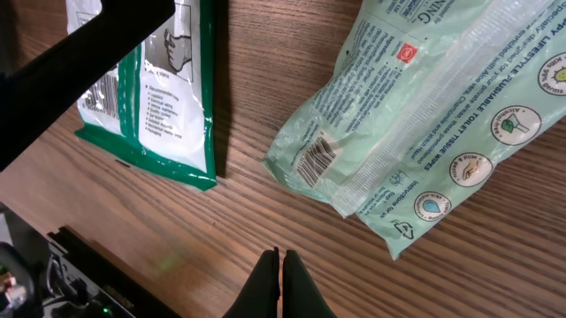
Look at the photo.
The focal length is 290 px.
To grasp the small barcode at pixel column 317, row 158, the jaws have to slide right.
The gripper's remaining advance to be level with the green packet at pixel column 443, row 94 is 26 millimeters.
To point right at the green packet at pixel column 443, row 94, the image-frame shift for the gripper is up.
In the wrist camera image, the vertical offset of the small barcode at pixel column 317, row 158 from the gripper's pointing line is 18 millimeters up.
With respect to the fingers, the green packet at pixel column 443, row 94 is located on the right.
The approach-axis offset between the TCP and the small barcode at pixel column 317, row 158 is 46 millimeters.
